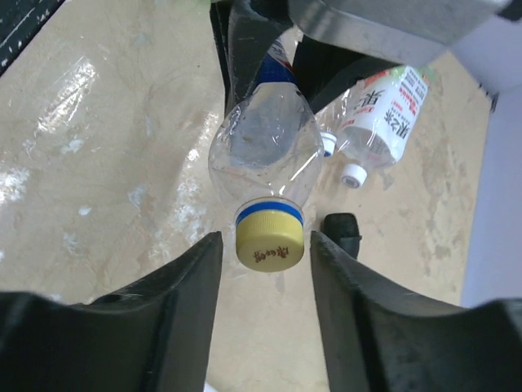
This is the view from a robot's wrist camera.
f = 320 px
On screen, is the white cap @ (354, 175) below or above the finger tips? above
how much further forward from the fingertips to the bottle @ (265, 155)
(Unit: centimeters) 3.4 centimeters
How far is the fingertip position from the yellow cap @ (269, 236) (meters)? 0.021 meters
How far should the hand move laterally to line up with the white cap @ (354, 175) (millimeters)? right: 108 millimeters
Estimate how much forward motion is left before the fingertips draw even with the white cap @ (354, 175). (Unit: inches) 7.7 inches
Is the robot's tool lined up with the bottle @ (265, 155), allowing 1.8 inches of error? yes
